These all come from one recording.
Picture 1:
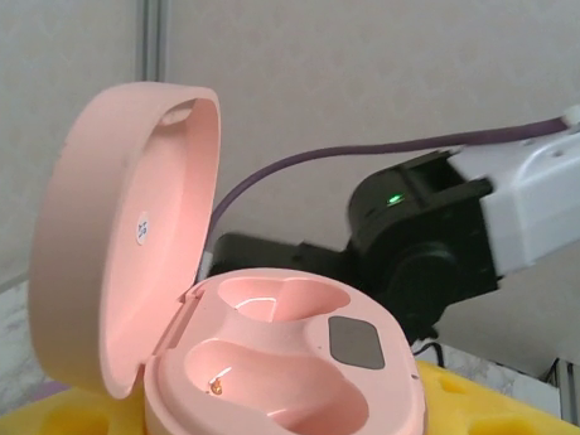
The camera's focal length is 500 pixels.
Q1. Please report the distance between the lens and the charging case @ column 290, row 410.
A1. Maybe 6.3cm.

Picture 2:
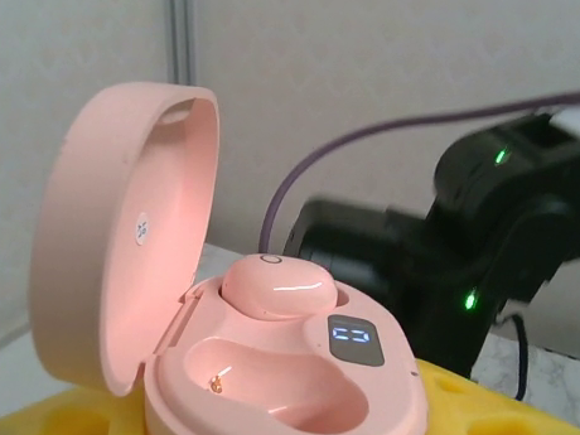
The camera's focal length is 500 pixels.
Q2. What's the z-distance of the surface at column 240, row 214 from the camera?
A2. The surface at column 240, row 214 sits about 93.4cm away.

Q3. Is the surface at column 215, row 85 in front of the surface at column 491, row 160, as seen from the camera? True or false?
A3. false

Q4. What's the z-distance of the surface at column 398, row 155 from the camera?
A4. 75.1cm, roughly.

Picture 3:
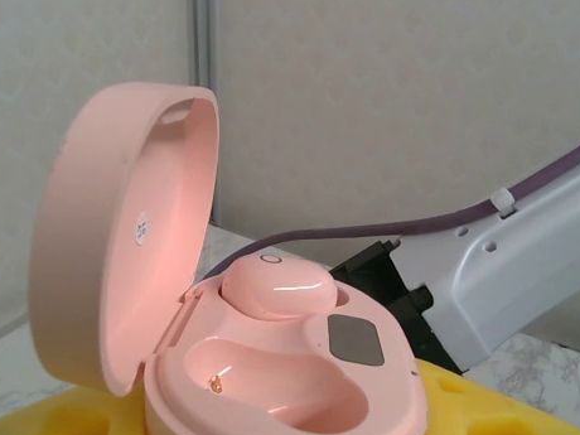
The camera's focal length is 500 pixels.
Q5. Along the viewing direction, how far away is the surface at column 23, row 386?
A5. Around 54.4cm.

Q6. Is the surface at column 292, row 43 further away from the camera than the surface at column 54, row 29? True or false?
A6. true

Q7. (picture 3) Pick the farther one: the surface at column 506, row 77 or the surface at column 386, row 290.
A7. The surface at column 506, row 77 is farther.

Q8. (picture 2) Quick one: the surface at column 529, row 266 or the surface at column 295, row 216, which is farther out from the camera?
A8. The surface at column 295, row 216, by depth.

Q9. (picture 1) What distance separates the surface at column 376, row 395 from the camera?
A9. Somewhere near 6.0cm.

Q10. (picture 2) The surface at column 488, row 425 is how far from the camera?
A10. It's about 6.8cm away.

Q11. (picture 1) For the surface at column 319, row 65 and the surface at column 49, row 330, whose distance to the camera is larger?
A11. That's the surface at column 319, row 65.

